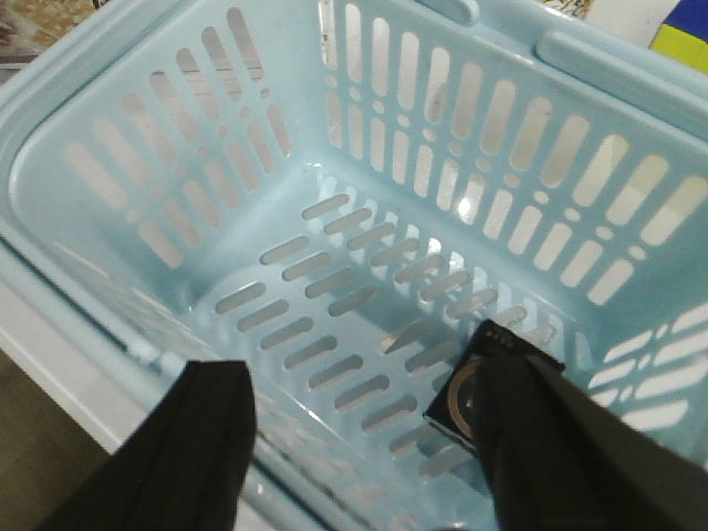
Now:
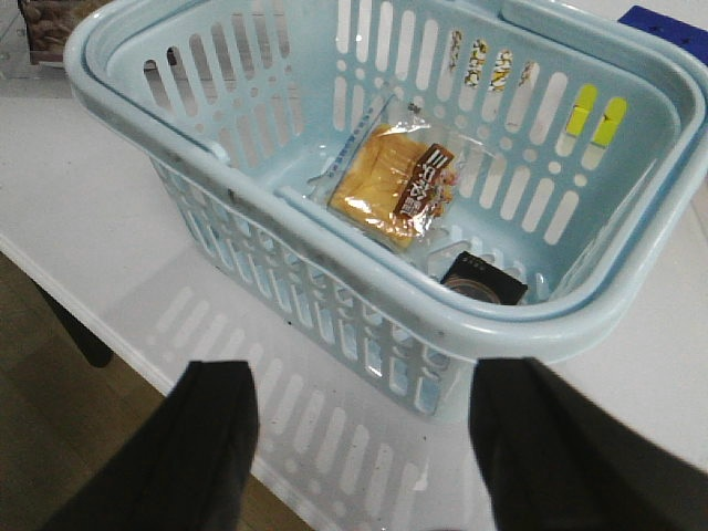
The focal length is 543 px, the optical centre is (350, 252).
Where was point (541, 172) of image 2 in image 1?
[586, 233]
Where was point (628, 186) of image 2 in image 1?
[705, 286]
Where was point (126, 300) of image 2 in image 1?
[104, 380]
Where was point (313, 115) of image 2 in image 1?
[303, 133]
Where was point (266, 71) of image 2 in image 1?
[235, 104]
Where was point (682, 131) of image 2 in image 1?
out of view
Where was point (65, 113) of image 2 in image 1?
hidden
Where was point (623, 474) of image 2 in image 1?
on the gripper
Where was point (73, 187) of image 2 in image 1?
hidden
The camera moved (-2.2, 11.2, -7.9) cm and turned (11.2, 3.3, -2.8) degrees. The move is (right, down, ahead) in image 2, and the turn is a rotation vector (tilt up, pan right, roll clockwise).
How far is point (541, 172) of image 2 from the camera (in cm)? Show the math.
Match in image 1: (586, 233)
Lens distortion: small
Corrected for the turn = (586, 233) rotated by (-11.2, -3.3, 2.8) degrees = (551, 350)
Parallax in y = 350 − 172 = 178 px
Pixels from centre = 350 − 252 = 98 px
Depth = (focal length × move down − pixels from centre × move ahead) / parallax = (543 × 11.2 − 98 × (-7.9)) / 178 = (6081.6 − (-774.2)) / 178 = 6855.8 / 178 = 38.5 cm
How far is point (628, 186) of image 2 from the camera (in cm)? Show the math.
Match in image 1: (705, 286)
Lens distortion: small
Corrected for the turn = (705, 286) rotated by (-11.2, -3.3, 2.8) degrees = (668, 409)
Parallax in y = 409 − 186 = 223 px
Pixels from centre = 409 − 252 = 157 px
Depth = (focal length × move down − pixels from centre × move ahead) / parallax = (543 × 11.2 − 157 × (-7.9)) / 223 = (6081.6 − (-1240.3)) / 223 = 7321.9 / 223 = 32.8 cm
